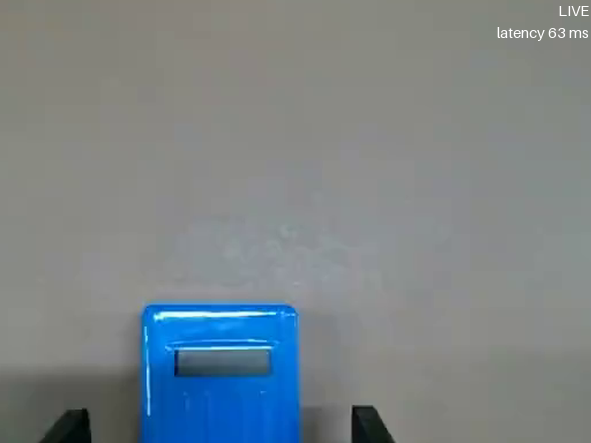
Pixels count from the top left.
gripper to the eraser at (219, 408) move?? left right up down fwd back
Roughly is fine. Using the gripper's own axes, the move from the fingertips to the eraser at (219, 408) is 0 cm to the left, 1 cm up and 1 cm back.
